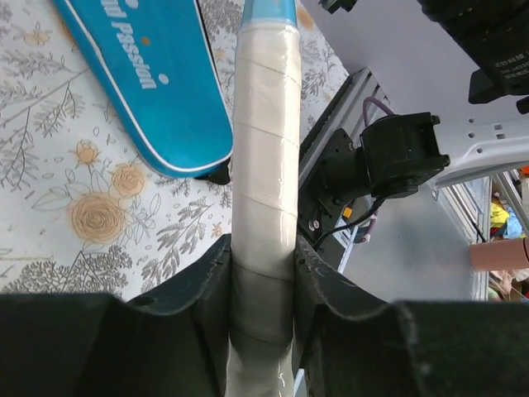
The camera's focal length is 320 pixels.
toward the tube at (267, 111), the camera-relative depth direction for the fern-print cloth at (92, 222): closer
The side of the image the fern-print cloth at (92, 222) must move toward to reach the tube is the right.
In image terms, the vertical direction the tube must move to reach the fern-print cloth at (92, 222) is down.
